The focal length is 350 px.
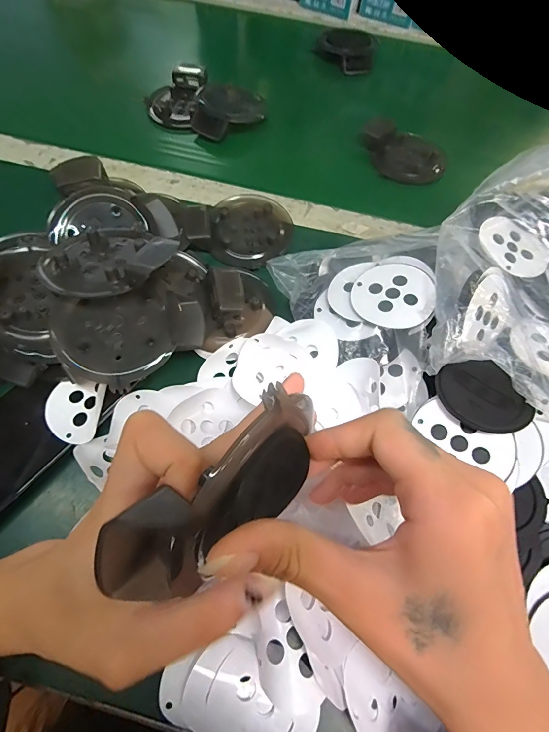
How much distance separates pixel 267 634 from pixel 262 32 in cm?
83.4

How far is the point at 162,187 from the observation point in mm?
378

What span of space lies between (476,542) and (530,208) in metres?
0.277

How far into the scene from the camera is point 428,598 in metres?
0.114

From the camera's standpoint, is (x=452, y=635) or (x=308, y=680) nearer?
(x=452, y=635)

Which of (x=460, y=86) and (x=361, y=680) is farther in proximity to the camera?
(x=460, y=86)

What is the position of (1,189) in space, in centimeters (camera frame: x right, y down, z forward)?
(-30.9, -20.0, 40.1)

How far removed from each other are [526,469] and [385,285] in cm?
15.5

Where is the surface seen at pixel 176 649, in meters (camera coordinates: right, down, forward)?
(-0.035, 0.103, 0.128)

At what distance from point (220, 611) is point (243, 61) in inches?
32.92

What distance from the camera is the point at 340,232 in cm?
36.6

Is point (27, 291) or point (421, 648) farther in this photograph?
point (27, 291)

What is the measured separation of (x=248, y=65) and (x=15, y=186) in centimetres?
50.2

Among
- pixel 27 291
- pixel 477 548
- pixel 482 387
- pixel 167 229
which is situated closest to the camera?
pixel 477 548

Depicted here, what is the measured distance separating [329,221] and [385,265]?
11.5 centimetres

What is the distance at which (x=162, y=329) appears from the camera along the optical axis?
25.7 centimetres

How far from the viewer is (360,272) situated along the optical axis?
0.950 feet

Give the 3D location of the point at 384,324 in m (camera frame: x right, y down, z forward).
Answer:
(0.080, -0.030, 0.259)

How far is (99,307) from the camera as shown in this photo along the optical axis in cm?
25.6

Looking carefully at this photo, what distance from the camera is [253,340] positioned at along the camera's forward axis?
0.271 metres

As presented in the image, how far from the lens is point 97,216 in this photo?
299 millimetres

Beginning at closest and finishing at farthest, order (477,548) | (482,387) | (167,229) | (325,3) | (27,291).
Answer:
(477,548)
(482,387)
(27,291)
(167,229)
(325,3)

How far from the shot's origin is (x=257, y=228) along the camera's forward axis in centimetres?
35.5
